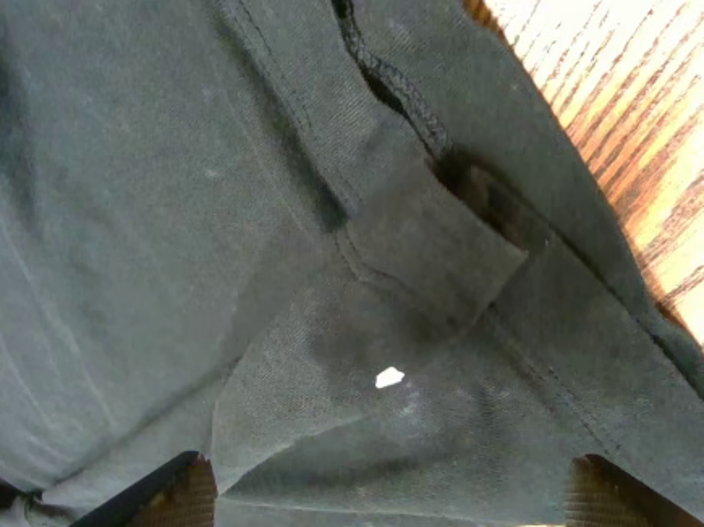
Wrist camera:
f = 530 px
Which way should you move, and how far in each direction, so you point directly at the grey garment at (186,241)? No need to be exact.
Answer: 63 millimetres left and 17 millimetres up
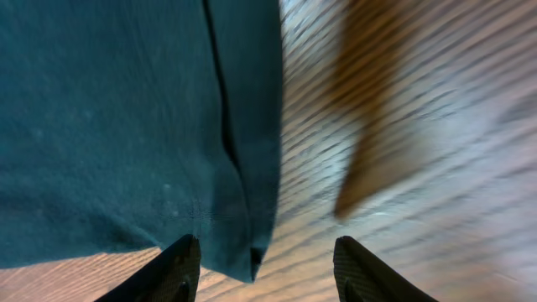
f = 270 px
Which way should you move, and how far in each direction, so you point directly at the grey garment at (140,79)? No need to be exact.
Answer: 40 millimetres left and 56 millimetres up
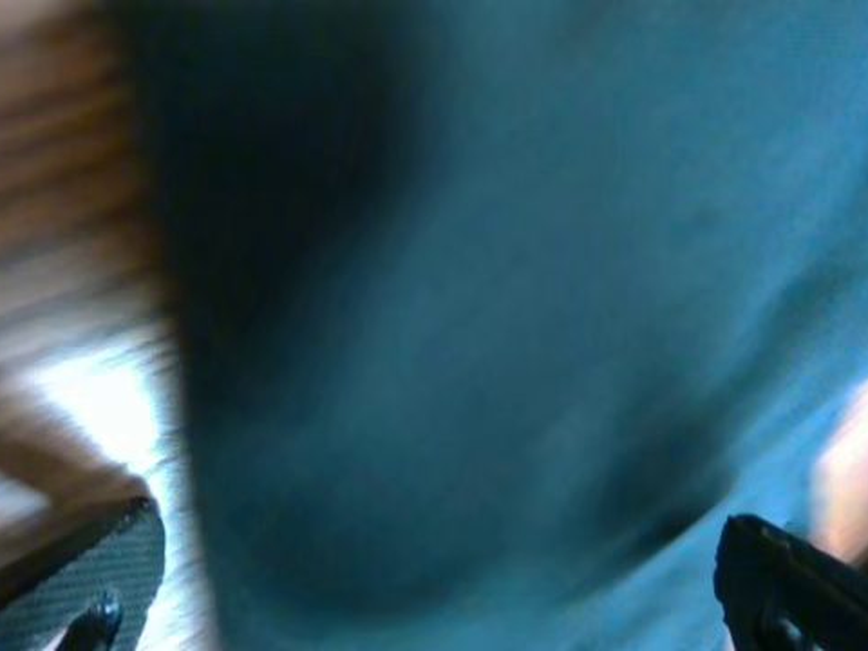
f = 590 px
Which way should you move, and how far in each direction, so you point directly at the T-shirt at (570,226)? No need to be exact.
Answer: 26 millimetres right and 39 millimetres up
